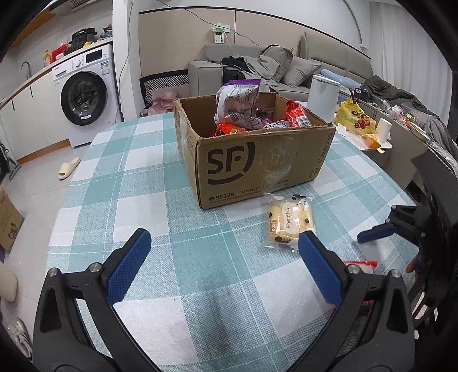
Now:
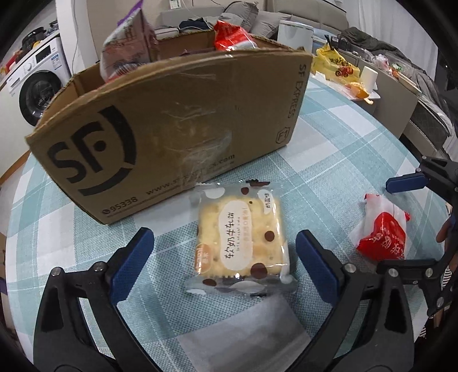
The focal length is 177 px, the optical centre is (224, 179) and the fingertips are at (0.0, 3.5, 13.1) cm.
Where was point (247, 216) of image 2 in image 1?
[295, 210]
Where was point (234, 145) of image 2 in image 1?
[289, 174]
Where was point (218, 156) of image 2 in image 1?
[281, 178]
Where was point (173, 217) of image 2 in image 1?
[249, 210]
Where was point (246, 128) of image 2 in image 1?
[297, 166]
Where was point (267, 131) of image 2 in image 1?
[306, 169]
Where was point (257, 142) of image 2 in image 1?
[300, 175]
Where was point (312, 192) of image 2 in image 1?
[328, 207]
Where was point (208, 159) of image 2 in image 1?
[276, 179]
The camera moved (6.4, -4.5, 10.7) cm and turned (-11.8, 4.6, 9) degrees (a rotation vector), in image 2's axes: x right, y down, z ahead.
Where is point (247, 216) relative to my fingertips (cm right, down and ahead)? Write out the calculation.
Match in image 1: (295, 210)
Lens distortion: small
Without the rotation = (295, 210) rotated by (11.8, -4.6, -9) degrees = (279, 163)
Shift in y = 163 - 216 = -53 px
Pixels from centre = 163 - 179 = -16 px
Depth = (focal length × move down - pixels from centre × move ahead) / shift = (177 × (-4.5) - (-16) × 10.7) / (-53) = (-796.5 - (-171.2)) / (-53) = -625.3 / (-53) = 11.8 cm
Right of the camera = (x - centre x) × depth / focal length = (247 - 224) × 11.8 / 177 = 1.5 cm
Down from the camera = (y - centre y) × depth / focal length = (216 - 179) × 11.8 / 177 = 2.5 cm
From the fingertips = (right, down, depth) - fingertips = (1.5, 2.5, 11.8) - (0.0, 3.5, 13.1) = (1.5, -1.0, -1.3) cm
Between the fingers? maybe
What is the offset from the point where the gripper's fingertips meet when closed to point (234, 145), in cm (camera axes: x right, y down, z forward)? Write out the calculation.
Match in image 1: (289, 174)
Lens distortion: too large to triangulate
Depth ≈ 14.6 cm
Right of the camera = (x - centre x) × depth / focal length = (234 - 224) × 14.6 / 177 = 0.8 cm
Down from the camera = (y - centre y) × depth / focal length = (145 - 179) × 14.6 / 177 = -2.8 cm
From the fingertips = (right, down, depth) - fingertips = (0.8, -2.8, 14.6) - (0.0, 3.5, 13.1) = (0.8, -6.3, 1.5) cm
Between the fingers? no
